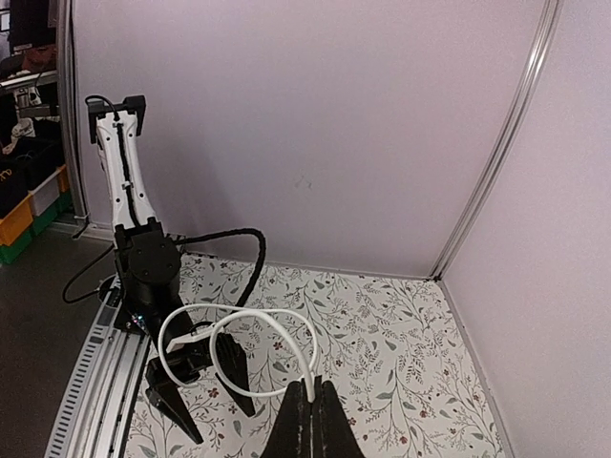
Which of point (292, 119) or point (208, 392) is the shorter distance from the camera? point (208, 392)
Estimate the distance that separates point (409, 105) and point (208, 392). 69.0 cm
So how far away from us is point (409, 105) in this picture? 64.4 cm
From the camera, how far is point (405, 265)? 92.1 cm
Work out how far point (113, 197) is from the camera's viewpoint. 37.4 cm
